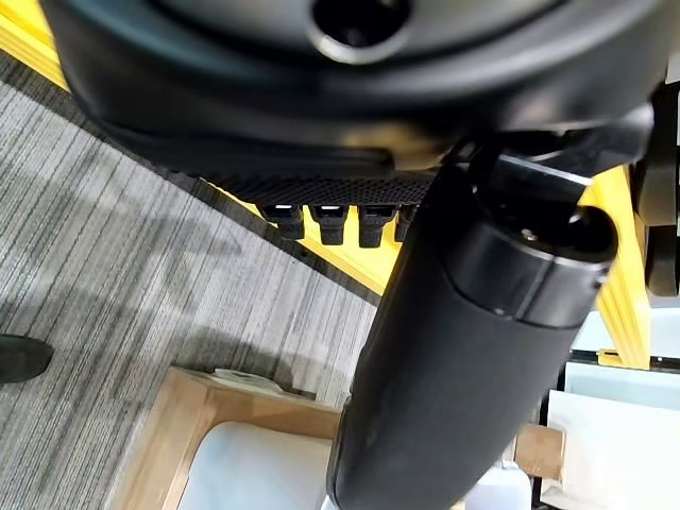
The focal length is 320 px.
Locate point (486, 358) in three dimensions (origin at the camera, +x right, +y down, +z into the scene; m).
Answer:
(0.026, 0.018, 0.066)

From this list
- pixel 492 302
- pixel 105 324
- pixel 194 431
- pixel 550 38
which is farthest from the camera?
pixel 105 324

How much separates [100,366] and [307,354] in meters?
0.407

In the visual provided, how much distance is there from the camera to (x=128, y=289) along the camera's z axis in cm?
53.8

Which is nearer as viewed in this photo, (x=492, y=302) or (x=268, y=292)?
(x=492, y=302)

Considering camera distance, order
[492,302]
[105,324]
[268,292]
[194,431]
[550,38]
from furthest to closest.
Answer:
[268,292] > [105,324] > [194,431] > [492,302] > [550,38]

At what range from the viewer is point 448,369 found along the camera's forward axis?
69 mm

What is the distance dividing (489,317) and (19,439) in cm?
67.6

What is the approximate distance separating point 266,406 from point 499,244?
0.509 m

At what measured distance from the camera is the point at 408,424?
0.252ft

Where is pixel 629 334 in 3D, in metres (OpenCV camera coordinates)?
(0.462, 0.108, 0.550)

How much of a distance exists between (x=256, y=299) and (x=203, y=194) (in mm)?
236

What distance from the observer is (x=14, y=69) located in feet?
1.427

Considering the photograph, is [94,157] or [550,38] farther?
[94,157]

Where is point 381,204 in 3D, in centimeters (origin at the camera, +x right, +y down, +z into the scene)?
(0.8, -2.1, 10.4)

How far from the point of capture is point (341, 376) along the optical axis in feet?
2.869

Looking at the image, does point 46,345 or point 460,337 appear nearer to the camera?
point 460,337

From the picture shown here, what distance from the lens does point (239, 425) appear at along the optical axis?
440 mm

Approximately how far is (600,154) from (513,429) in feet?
0.199

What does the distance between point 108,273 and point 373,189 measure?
592 millimetres

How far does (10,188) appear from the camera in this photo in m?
0.438

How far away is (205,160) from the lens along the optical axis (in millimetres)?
60

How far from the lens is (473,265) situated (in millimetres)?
59
